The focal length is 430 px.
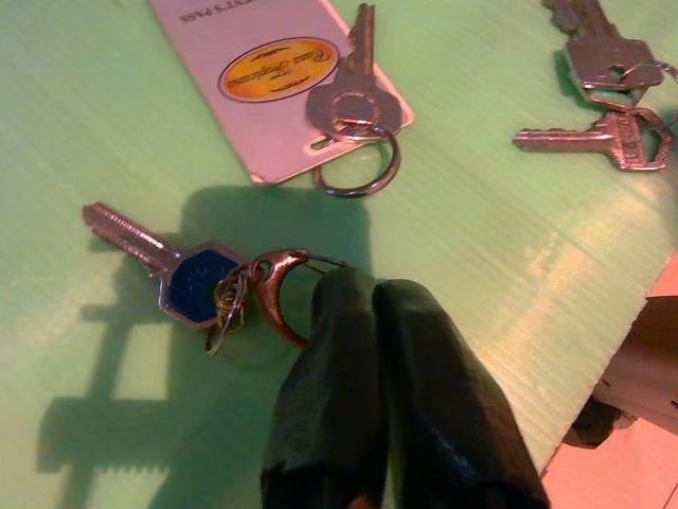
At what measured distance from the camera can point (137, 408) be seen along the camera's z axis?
0.10 meters

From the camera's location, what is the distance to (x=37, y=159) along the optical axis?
0.11 m

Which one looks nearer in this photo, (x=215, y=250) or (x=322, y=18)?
(x=215, y=250)

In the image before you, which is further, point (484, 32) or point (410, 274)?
point (484, 32)

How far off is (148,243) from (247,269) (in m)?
0.03

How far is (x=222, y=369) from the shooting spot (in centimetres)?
10.1

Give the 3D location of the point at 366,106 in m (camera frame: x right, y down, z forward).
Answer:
(0.006, -0.042, 0.118)

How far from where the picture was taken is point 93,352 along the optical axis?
100 mm

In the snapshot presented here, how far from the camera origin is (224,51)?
0.407ft

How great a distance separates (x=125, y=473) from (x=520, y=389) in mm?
94

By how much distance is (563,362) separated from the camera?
109 mm

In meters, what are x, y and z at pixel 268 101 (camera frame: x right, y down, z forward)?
(-0.022, -0.044, 0.118)

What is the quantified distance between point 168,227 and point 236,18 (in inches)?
2.73

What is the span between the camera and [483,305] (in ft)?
0.36

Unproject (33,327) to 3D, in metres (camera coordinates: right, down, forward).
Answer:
(-0.073, 0.016, 0.098)

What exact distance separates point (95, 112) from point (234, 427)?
0.303 ft

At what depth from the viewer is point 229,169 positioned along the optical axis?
4.54 inches

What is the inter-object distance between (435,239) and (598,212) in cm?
4.8

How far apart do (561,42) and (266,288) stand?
0.12 metres

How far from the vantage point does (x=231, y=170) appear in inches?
4.54
